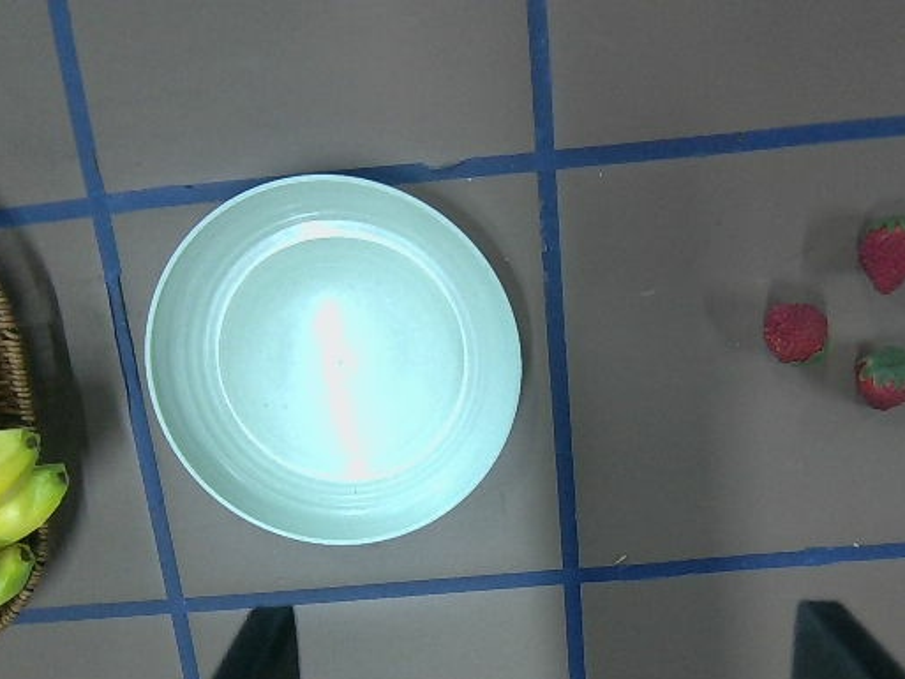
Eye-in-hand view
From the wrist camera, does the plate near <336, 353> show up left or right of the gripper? left
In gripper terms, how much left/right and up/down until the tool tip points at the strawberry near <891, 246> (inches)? right by 7.3 inches and up by 2.8 inches
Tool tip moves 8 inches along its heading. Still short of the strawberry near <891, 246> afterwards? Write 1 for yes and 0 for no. 1
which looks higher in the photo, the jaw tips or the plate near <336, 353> the plate near <336, 353>
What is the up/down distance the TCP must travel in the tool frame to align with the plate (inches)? up by 0.6 inches
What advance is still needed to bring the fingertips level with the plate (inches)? 11.6 inches
